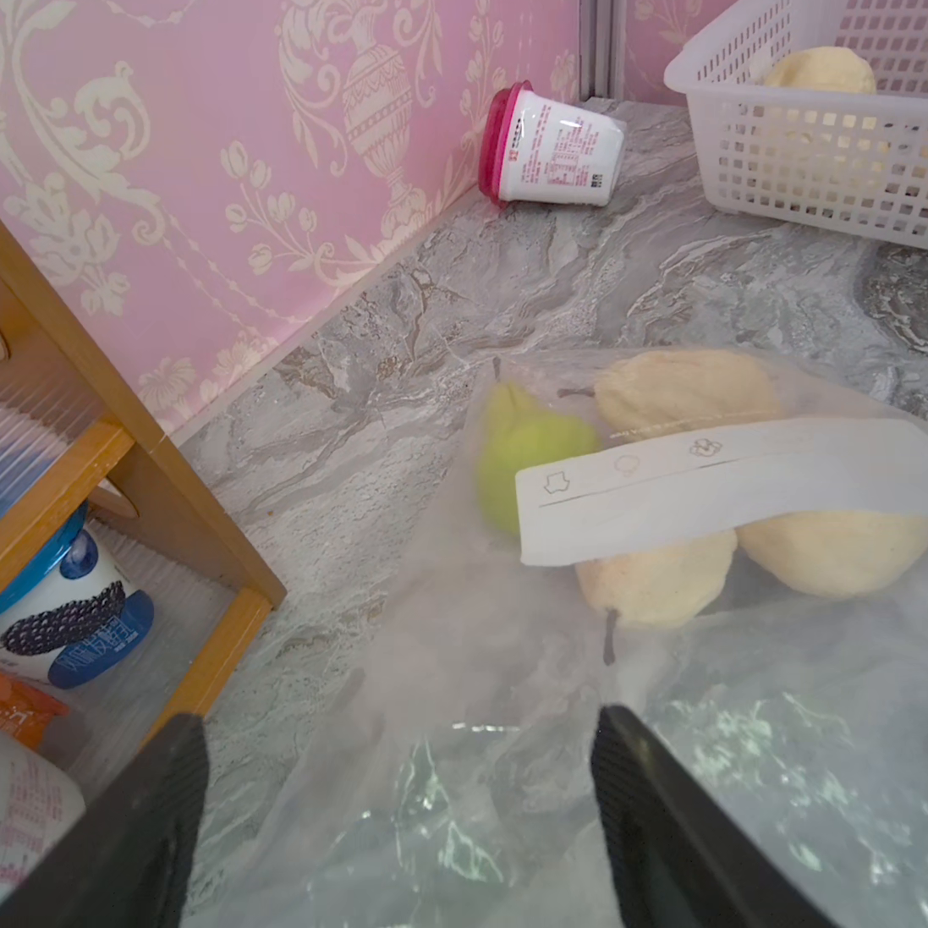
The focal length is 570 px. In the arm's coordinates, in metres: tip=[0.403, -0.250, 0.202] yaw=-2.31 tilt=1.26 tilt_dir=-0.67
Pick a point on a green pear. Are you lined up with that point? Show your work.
Green pear: at (535, 437)
Where the gripper would land if it went straight down: (510, 900)
Gap right in the image ≈ 0.041 m
Gap up in the image ≈ 0.159 m
Image right, in the arm's axes = (cos(yaw), sin(yaw)) = (cos(-2.31), sin(-2.31)) = (-0.674, -0.739)
Image up, in the arm's axes = (-sin(yaw), cos(yaw)) = (0.739, -0.674)
Move = gap right * image right + gap up * image up = 0.041 * (-0.674, -0.739) + 0.159 * (0.739, -0.674) = (0.090, -0.137) m
Target = tip + move = (0.403, -0.250) + (0.090, -0.137) = (0.493, -0.387) m
Distance to move = sqrt(0.090^2 + (-0.137)^2) = 0.164 m
Lined up (within 0.02 m)? 0.164 >= 0.02, so no
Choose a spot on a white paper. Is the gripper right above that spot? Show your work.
White paper: at (636, 497)
Where the gripper would land if it went straight down: (510, 900)
Gap right in the image ≈ 0.067 m
Gap up in the image ≈ 0.090 m
Image right, in the arm's axes = (cos(yaw), sin(yaw)) = (cos(-2.31), sin(-2.31)) = (-0.674, -0.739)
Image up, in the arm's axes = (-sin(yaw), cos(yaw)) = (0.739, -0.674)
Move = gap right * image right + gap up * image up = 0.067 * (-0.674, -0.739) + 0.090 * (0.739, -0.674) = (0.021, -0.110) m
Target = tip + move = (0.403, -0.250) + (0.021, -0.110) = (0.424, -0.360) m
Distance to move = sqrt(0.021^2 + (-0.110)^2) = 0.112 m
Lined up (within 0.02 m)? 0.112 >= 0.02, so no
